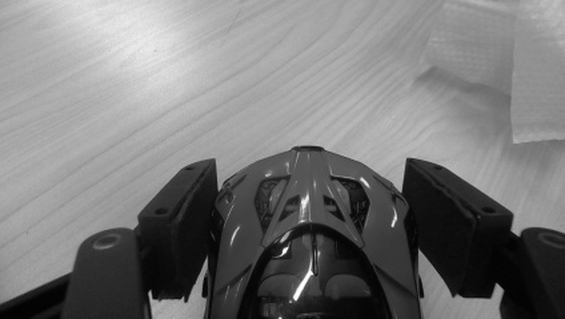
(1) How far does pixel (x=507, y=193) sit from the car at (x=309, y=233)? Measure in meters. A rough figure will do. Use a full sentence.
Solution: In the real scene, the car at (x=309, y=233) and pixel (x=507, y=193) are separated by 0.13 m, point to point.
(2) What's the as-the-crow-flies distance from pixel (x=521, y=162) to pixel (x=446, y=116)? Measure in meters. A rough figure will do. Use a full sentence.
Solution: The real-world distance between pixel (x=521, y=162) and pixel (x=446, y=116) is approximately 0.05 m.
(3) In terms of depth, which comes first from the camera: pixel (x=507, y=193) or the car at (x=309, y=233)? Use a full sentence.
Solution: Between pixel (x=507, y=193) and the car at (x=309, y=233), the lens is nearest to the car at (x=309, y=233).
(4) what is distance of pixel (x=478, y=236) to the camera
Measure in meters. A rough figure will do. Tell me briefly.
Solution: The camera is separated from pixel (x=478, y=236) by 0.06 m.
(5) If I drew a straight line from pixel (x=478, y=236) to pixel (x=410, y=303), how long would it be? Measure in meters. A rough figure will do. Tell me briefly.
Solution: Straight-line distance, pixel (x=478, y=236) to pixel (x=410, y=303): 0.02 m.
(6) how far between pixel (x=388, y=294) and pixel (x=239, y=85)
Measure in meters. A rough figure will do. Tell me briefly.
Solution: Going straight from pixel (x=388, y=294) to pixel (x=239, y=85) covers 0.14 m.
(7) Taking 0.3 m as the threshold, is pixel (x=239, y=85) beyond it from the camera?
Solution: nope
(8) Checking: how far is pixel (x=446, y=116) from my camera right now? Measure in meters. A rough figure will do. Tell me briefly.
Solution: The scene depth at pixel (x=446, y=116) is 0.17 m.
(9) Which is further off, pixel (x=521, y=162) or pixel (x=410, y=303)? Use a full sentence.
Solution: From the camera's viewpoint, the farther of pixel (x=521, y=162) and pixel (x=410, y=303) is pixel (x=521, y=162).
